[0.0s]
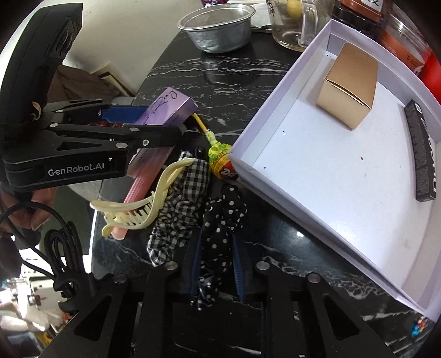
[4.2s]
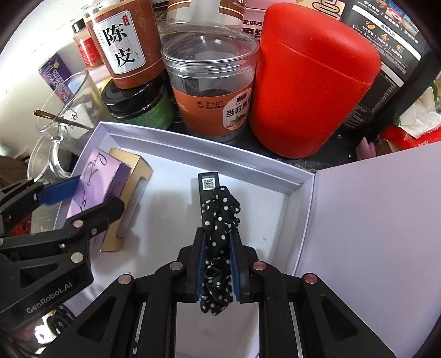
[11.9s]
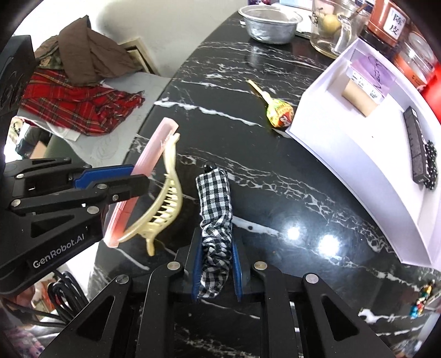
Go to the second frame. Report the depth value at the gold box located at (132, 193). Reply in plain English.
Approximately 153 mm.
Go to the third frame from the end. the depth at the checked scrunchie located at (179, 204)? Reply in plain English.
The camera is 122 mm from the checked scrunchie located at (179, 204).
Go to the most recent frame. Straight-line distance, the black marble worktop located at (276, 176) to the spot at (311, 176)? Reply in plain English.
It's about 35 mm.
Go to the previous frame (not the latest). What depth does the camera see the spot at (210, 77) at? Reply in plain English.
108 mm.
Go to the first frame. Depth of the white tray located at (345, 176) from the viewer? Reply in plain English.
Maybe 111 mm.
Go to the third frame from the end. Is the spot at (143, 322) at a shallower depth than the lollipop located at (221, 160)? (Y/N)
Y
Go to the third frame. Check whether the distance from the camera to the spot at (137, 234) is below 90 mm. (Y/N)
N
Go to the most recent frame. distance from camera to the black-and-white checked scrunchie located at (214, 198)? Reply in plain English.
Approximately 112 mm.
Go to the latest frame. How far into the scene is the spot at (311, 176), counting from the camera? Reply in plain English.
The camera is 142 mm from the spot at (311, 176).
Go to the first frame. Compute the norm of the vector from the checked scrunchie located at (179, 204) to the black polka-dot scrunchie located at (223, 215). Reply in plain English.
My estimate is 33 mm.
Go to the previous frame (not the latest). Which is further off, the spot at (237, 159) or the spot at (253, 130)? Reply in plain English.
The spot at (253, 130) lies farther out.
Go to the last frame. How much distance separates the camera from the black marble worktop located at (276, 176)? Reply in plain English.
Maybe 148 mm.
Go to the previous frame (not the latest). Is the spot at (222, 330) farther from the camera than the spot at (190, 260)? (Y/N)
Y
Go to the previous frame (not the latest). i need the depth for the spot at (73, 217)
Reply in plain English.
About 77 mm from the camera.
